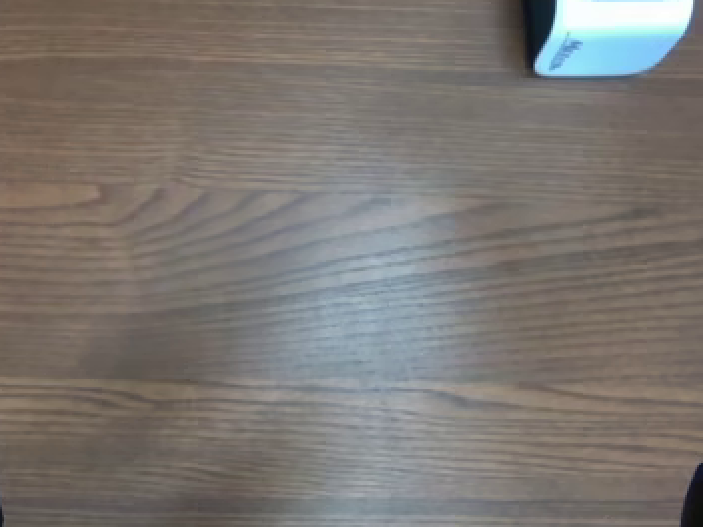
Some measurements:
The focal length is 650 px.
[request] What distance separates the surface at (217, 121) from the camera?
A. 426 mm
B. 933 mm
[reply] A.
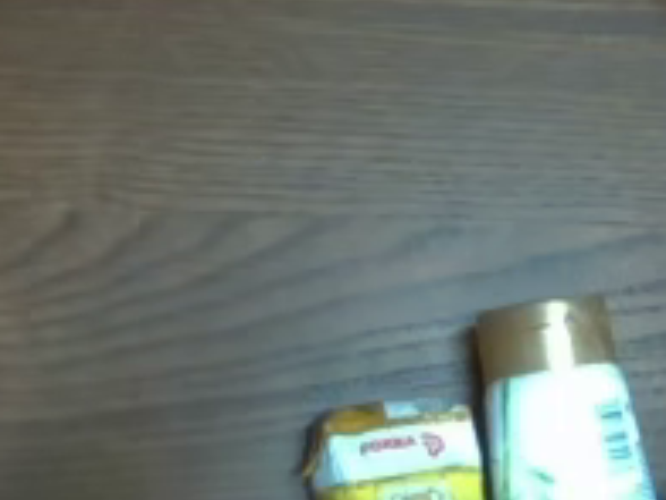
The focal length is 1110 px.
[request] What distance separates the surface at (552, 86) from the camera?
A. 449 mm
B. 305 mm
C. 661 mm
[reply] A.
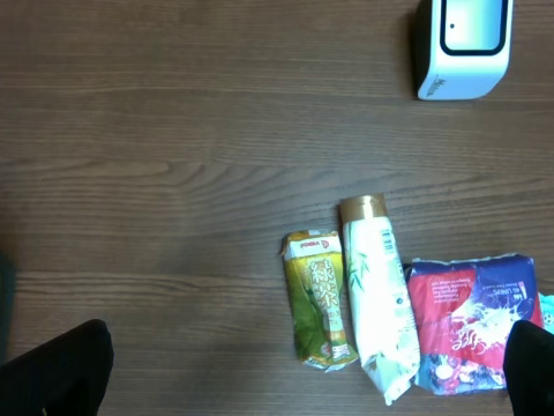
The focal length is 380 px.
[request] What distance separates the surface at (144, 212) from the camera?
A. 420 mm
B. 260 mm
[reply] A.
